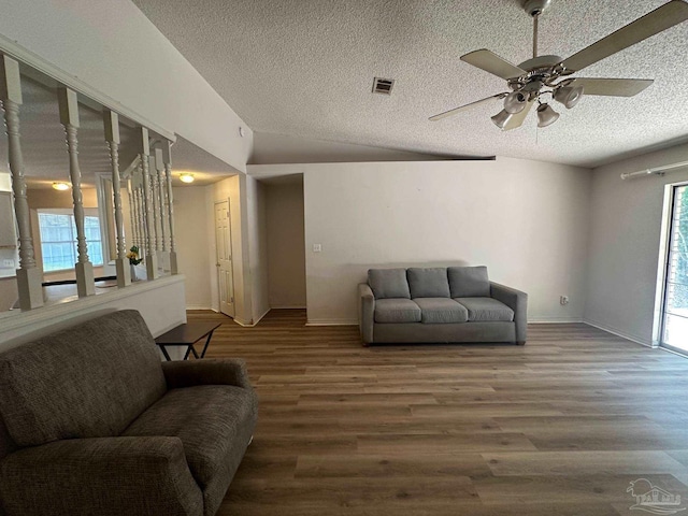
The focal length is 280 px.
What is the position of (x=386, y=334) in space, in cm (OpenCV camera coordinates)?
(53, 96, 354)

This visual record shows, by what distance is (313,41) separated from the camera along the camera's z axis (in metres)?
2.20

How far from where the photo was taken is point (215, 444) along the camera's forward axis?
4.27ft

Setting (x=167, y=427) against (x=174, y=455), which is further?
(x=167, y=427)

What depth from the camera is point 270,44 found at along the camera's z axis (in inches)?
90.5

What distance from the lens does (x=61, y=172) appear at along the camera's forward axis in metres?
4.23

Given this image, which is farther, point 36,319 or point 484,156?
point 484,156

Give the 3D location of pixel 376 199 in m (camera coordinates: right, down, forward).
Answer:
(0.50, -0.89, 4.31)

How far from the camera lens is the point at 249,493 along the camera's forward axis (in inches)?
61.3

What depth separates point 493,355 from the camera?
3.28 m

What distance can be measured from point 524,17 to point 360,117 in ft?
6.52

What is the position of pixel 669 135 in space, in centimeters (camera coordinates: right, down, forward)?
(334, -125, 291)

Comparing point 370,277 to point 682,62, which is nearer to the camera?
point 682,62

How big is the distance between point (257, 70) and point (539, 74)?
2.35 m

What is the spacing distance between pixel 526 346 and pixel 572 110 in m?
2.63

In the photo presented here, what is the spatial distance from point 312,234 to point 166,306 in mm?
2328

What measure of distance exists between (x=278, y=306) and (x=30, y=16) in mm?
4636

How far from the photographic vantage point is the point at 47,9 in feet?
4.86

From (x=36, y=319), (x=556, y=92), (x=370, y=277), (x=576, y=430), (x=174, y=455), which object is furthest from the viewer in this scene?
(x=370, y=277)

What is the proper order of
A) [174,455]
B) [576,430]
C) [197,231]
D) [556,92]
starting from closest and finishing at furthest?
[174,455]
[556,92]
[576,430]
[197,231]

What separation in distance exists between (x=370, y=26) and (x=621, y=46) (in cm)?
145

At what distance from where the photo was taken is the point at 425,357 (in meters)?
3.25

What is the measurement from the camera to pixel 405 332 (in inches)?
139
